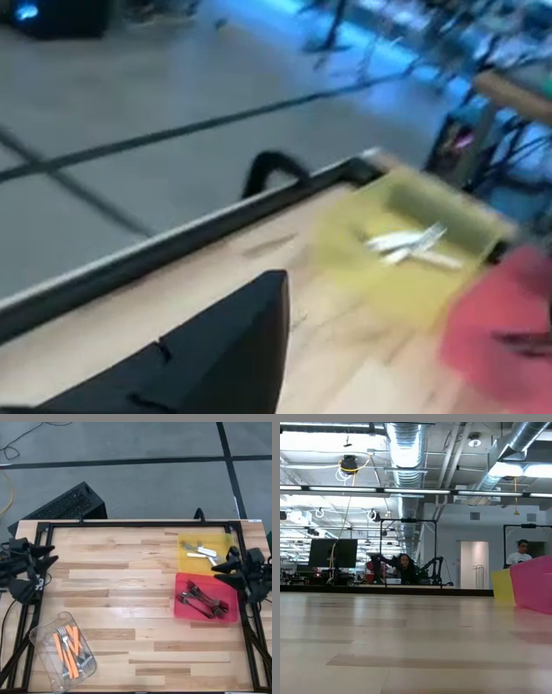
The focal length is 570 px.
What is the distance between the camera and the yellow tray at pixel (406, 235)? Answer in centimetres. around 79 cm
Quick check: how far is the yellow tray at pixel (406, 235) from the spot at pixel (121, 147)? Answer in centimetres. around 192 cm
distance from the spot at pixel (39, 9) to the spot at pixel (371, 145)? Answer in centimetres. around 189 cm
depth from camera for the spot at pixel (373, 63)
Answer in centimetres. around 460 cm
How much more distant from the viewpoint is the spot at pixel (39, 9) than the spot at pixel (177, 289)? Answer in centimetres. around 251 cm
Depth estimate for the spot at pixel (524, 320), please. Answer in centimetres. around 70 cm
nearer the camera? the spot at pixel (491, 287) or the spot at pixel (121, 147) the spot at pixel (491, 287)
